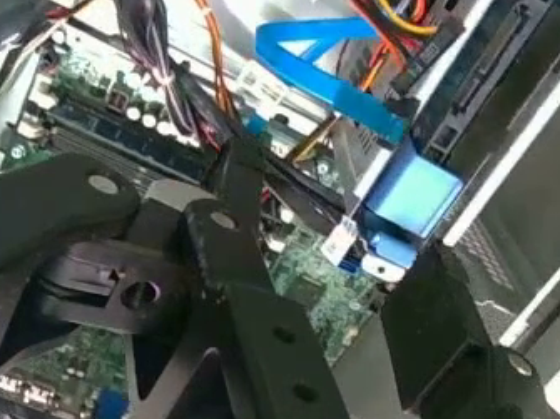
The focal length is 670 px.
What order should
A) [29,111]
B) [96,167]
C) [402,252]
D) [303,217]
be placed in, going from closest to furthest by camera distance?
[96,167], [402,252], [303,217], [29,111]

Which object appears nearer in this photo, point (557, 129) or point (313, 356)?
point (313, 356)

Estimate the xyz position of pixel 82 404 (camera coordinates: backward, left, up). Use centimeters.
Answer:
(-45.2, 13.7, -13.6)

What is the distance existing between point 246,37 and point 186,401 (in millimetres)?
305

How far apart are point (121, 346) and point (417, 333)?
342 millimetres

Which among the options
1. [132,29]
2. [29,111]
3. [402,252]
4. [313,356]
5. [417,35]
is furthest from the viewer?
[29,111]

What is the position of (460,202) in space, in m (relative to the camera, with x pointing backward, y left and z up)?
(-0.249, -0.068, 0.002)

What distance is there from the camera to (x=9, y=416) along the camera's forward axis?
0.397m

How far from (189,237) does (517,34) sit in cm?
15.9

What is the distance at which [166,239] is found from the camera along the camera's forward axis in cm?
10.9

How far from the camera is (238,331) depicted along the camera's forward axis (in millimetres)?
83

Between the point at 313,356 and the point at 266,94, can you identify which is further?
the point at 266,94

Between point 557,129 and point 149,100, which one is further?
point 149,100

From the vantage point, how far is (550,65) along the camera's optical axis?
0.225 meters

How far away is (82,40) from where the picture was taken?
0.355m

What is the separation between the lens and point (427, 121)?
238 millimetres

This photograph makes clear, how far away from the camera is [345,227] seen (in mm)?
325

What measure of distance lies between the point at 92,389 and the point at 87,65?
22.4 cm

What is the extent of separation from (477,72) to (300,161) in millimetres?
120

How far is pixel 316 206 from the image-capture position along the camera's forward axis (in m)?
0.318

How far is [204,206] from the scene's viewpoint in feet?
0.375

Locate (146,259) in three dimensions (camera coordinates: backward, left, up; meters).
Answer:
(-0.101, 0.020, -0.008)

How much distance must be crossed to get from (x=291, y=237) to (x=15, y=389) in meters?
0.209
